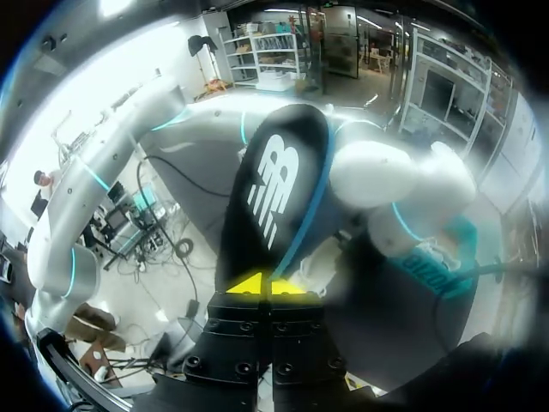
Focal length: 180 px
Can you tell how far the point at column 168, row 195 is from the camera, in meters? 2.004 m
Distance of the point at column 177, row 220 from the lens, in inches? 69.8 in
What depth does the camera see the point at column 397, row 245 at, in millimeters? 227 mm
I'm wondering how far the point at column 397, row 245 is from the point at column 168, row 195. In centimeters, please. 230.2 cm
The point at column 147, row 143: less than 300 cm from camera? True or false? True
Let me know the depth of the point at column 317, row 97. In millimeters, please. 3057 mm
